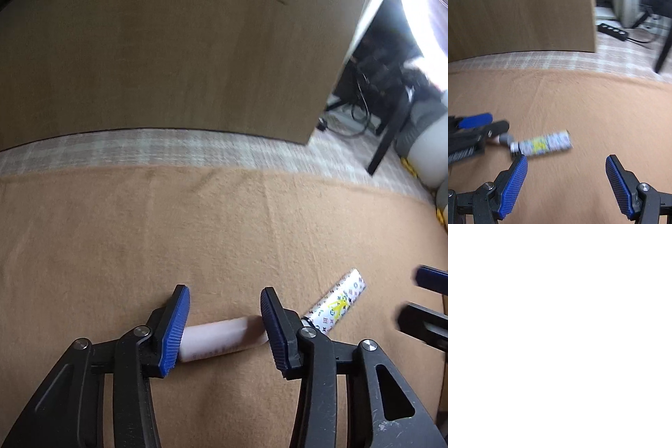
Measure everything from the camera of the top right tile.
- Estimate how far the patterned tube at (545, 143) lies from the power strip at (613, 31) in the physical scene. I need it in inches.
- ~10.2 in
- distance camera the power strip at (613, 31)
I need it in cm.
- Close to 26.4 cm.
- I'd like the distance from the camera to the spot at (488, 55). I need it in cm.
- Close to 35.2 cm.
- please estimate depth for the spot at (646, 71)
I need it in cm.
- It's 21.0 cm away.
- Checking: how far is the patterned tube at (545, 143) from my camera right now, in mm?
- 185 mm from the camera.
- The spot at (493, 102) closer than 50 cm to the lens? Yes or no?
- Yes
